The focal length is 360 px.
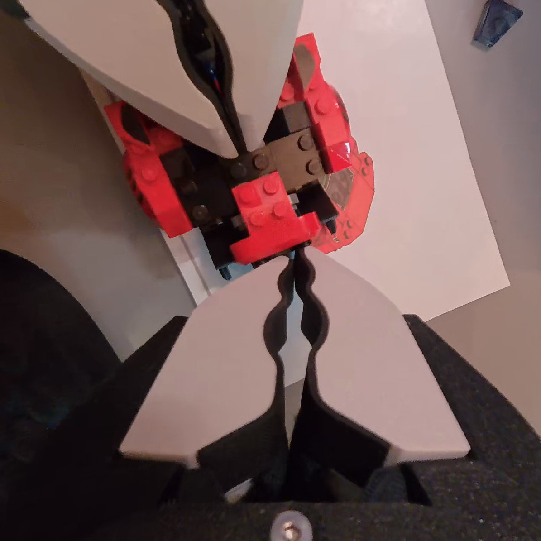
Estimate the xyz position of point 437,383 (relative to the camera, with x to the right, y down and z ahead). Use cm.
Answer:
(3.5, 2.4, 7.3)

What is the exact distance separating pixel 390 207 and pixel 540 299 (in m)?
0.088

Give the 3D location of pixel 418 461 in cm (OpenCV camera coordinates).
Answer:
(2.6, 3.3, 6.0)

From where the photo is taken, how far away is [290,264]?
118 millimetres

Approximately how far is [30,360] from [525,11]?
0.230 metres

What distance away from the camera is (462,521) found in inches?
1.88

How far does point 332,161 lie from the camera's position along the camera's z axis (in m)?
0.119

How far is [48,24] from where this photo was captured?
7.6cm

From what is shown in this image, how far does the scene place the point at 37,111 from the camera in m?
0.135

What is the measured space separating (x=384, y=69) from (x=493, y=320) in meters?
0.120

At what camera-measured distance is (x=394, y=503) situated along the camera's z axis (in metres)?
0.054

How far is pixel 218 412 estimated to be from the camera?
0.071m

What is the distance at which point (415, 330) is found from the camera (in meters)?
0.087

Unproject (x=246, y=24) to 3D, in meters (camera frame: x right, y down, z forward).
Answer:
(-0.005, -0.054, 0.083)

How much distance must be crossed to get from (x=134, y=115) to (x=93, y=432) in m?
0.086

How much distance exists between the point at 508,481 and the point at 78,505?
68 millimetres

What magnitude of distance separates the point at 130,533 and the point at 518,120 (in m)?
0.189

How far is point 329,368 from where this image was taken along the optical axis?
0.078 meters
